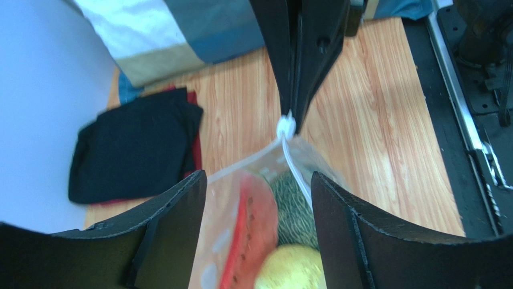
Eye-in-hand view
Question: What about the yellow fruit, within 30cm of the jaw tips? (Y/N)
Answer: Y

